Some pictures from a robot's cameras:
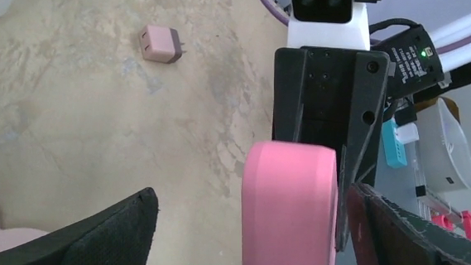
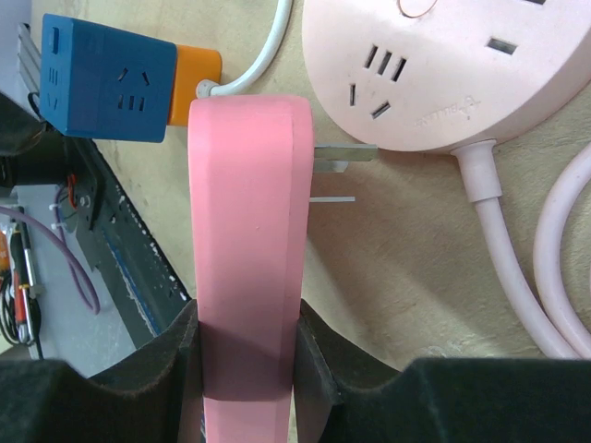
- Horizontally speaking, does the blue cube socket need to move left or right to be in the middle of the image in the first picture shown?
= left
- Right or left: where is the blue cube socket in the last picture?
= left
